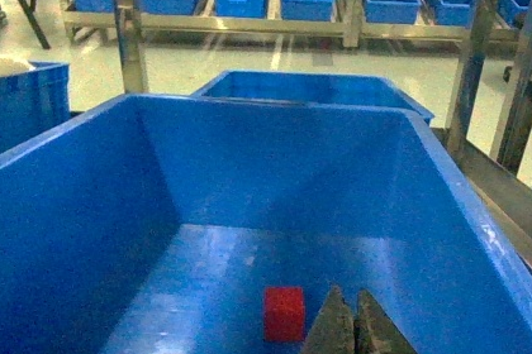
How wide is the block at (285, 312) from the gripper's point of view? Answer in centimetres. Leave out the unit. 3.7
